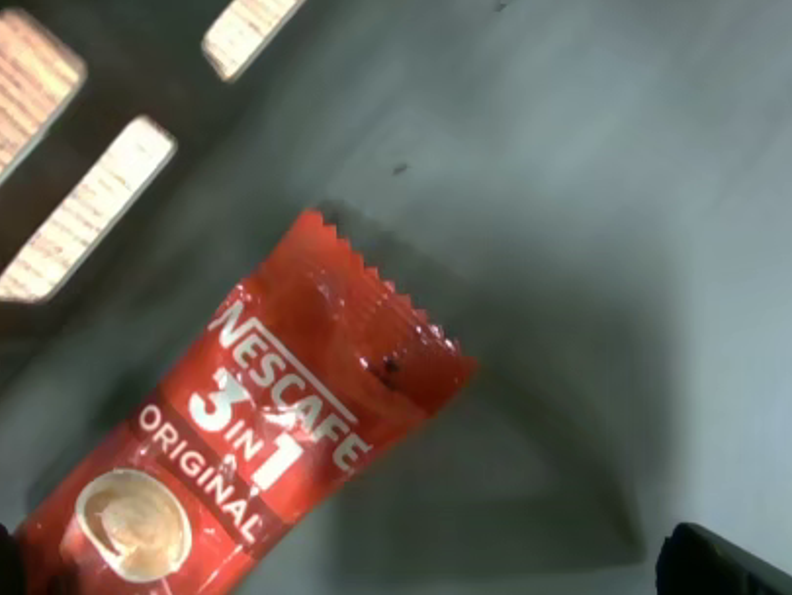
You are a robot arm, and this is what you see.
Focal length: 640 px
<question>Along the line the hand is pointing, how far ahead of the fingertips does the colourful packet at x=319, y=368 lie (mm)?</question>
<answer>6</answer>
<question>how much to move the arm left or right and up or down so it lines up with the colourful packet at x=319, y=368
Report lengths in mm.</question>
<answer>left 3 and up 30</answer>
